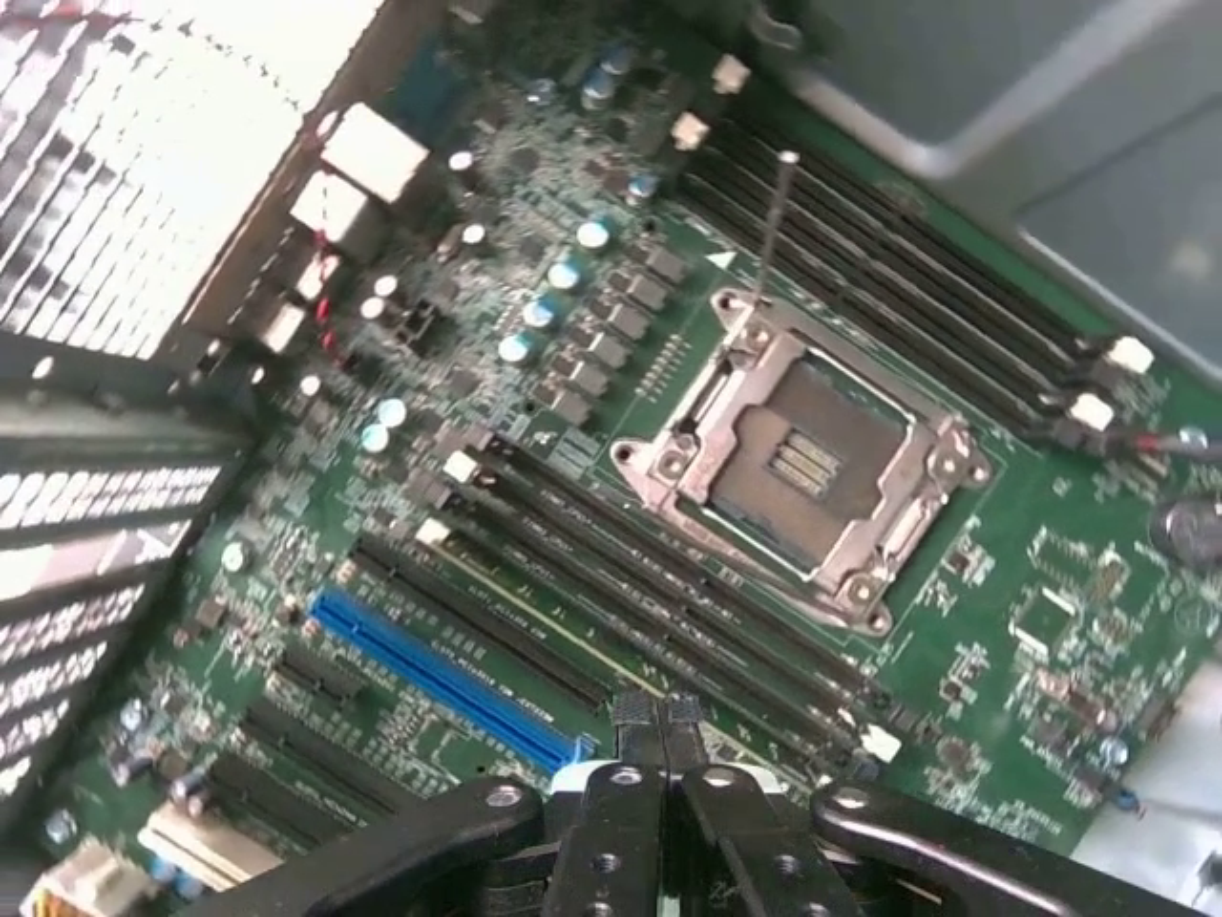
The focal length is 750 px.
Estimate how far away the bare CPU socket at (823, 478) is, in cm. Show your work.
True size: about 8.5 cm
Opposite edges: (688, 389), (919, 541)
Apparent size = sqrt((919 - 688)^2 + (541 - 389)^2) = 277 px
Depth = focal length * true size / apparent size = 750 * 8.5 / 277 = 23.0 cm
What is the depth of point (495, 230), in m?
0.230
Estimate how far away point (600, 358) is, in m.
0.225
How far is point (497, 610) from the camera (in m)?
0.233
